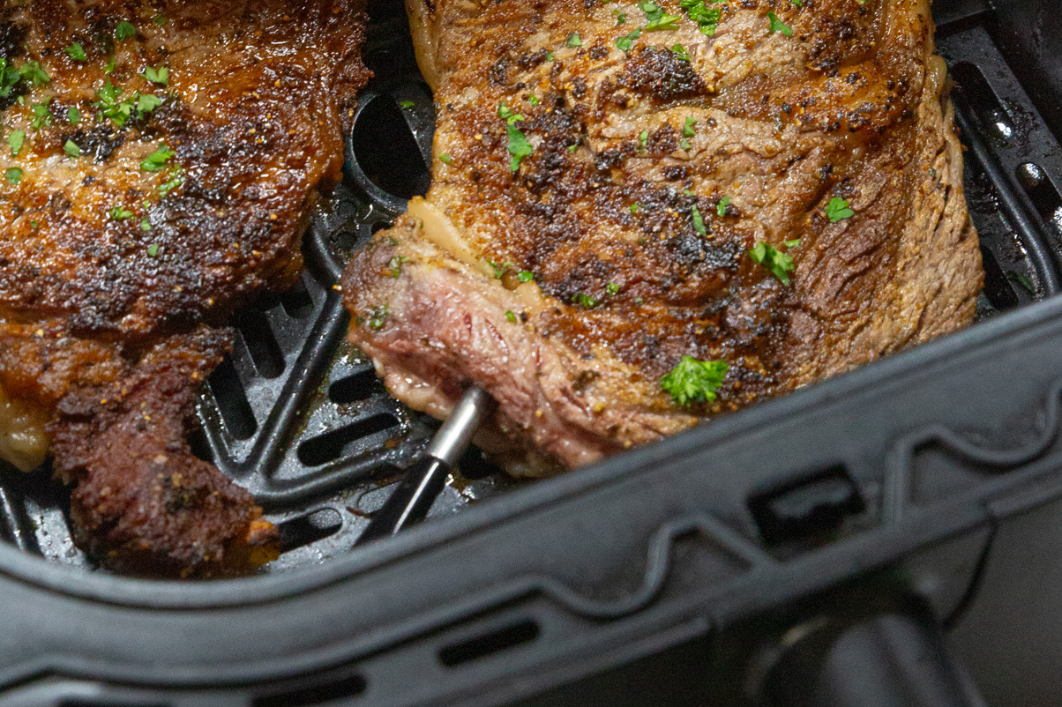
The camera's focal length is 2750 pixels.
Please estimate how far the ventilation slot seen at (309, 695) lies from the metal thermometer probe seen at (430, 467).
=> 10.4 centimetres
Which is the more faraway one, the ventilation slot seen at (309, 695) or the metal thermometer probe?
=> the metal thermometer probe
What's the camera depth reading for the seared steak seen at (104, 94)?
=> 56.0 centimetres
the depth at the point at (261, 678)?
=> 42.5 centimetres
